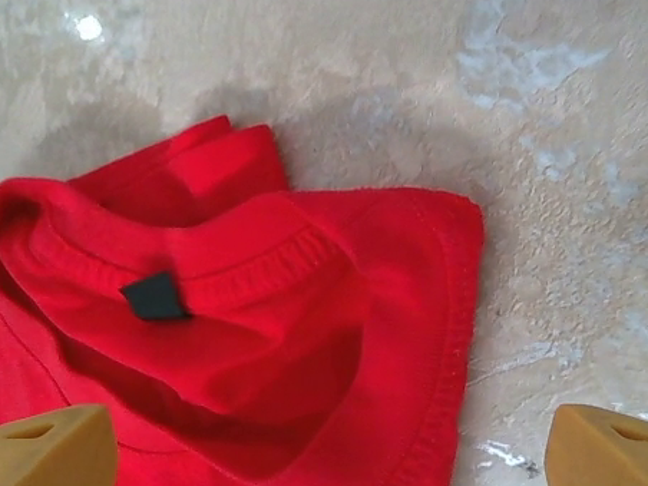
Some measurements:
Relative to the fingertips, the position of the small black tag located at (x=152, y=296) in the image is higher.
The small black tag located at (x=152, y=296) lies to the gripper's left.
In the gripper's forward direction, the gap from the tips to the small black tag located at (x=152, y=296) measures 3 inches.
